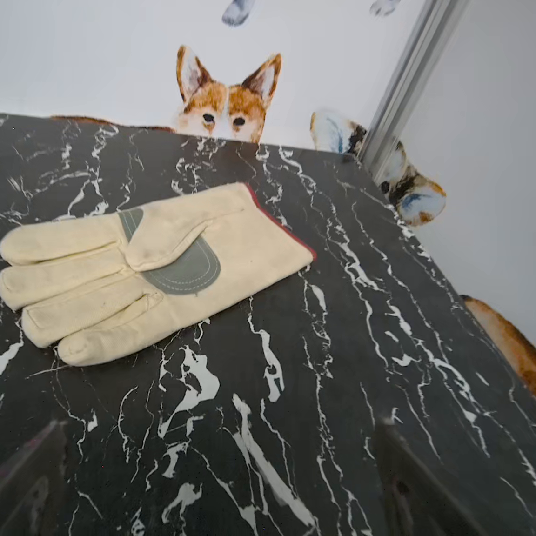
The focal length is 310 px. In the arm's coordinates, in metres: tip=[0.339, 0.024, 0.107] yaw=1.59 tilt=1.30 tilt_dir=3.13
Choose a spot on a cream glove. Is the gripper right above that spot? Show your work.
Cream glove: pixel (147, 273)
Where the gripper would land: (198, 518)
Error right in the picture: about -0.052 m
Error up in the picture: about 0.143 m
Picture right, in the arm's axes = (cos(yaw), sin(yaw)) = (cos(1.59), sin(1.59)) = (-0.019, 1.000)
Picture up, in the arm's axes = (-sin(yaw), cos(yaw)) = (-1.000, -0.019)
Move = error right * picture right + error up * picture up = -0.052 * (-0.019, 1.000) + 0.143 * (-1.000, -0.019) = (-0.142, -0.055) m
Goal = tip + move = (0.339, 0.024) + (-0.142, -0.055) = (0.197, -0.031) m
Distance to move = sqrt((-0.142)^2 + (-0.055)^2) = 0.152 m
Lined up (within 0.02 m)? 0.152 >= 0.02, so no
